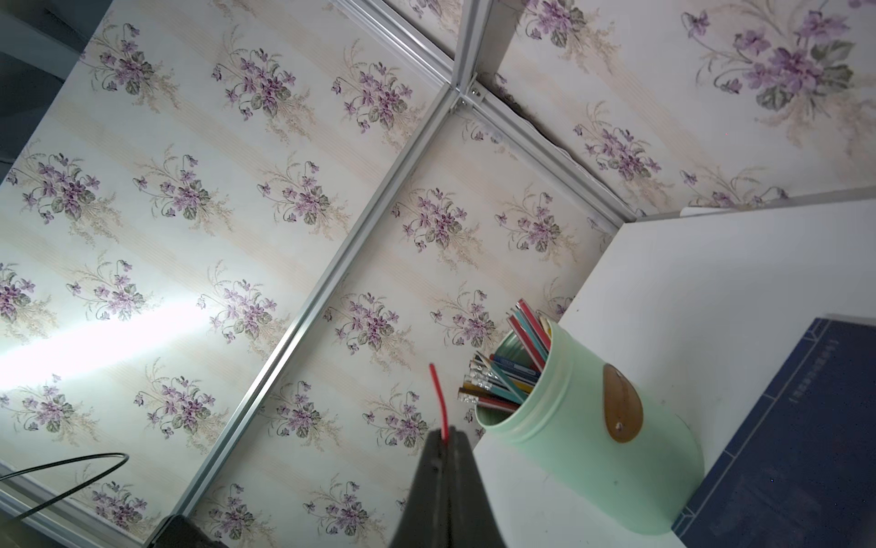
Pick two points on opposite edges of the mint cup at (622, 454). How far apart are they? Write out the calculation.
Actual span ≈ 15.0 cm
Endpoints: (534, 387), (685, 503)
Span in the image = √((685 - 534)² + (503 - 387)²) = 190 px
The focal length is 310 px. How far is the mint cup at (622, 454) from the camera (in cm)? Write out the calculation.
Depth = focal length · actual span / span in the image = 310 · 15.0 / 190 = 24.5 cm
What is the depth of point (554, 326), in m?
0.254
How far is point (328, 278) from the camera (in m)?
0.554
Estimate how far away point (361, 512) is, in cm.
62.6
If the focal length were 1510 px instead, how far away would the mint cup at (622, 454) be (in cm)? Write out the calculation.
Depth = focal length · actual span / span in the image = 1510 · 15.0 / 190 = 119.2 cm
